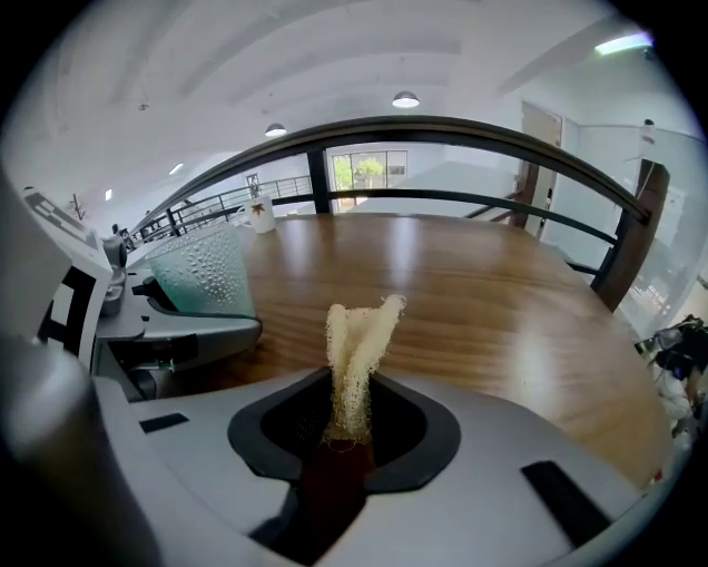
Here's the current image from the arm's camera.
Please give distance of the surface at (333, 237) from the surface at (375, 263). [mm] 135
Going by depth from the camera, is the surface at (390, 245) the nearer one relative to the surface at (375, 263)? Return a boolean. false
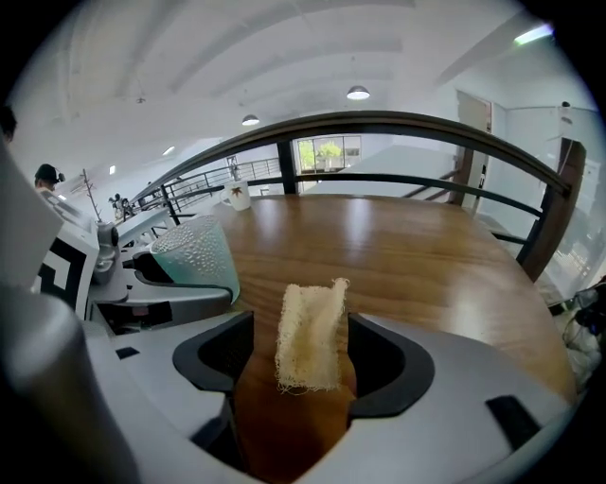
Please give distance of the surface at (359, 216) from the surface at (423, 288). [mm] 216
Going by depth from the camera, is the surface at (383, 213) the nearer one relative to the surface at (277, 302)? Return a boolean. false
